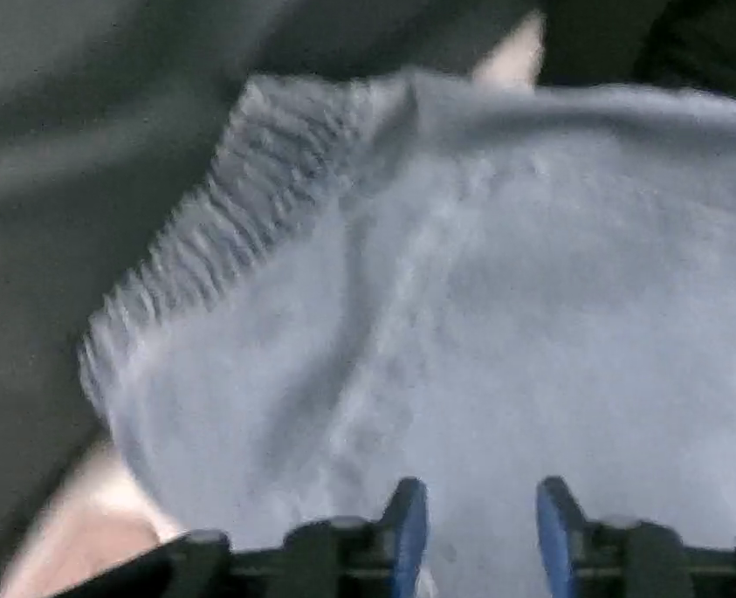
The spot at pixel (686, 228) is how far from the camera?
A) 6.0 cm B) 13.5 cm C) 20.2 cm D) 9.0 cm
C
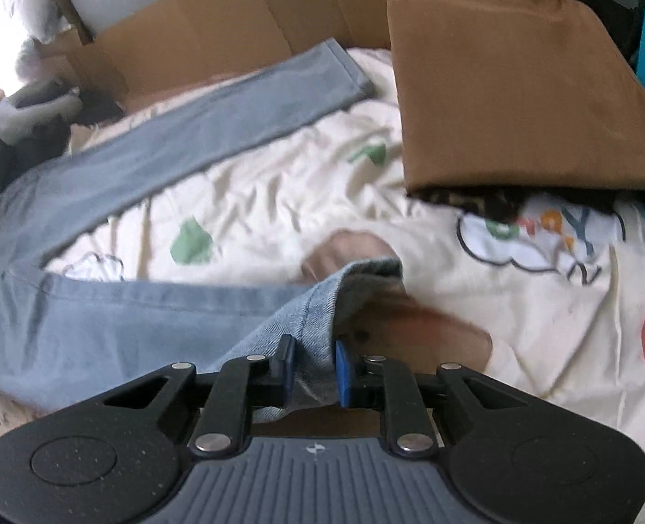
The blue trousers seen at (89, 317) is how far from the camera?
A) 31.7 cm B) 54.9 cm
A
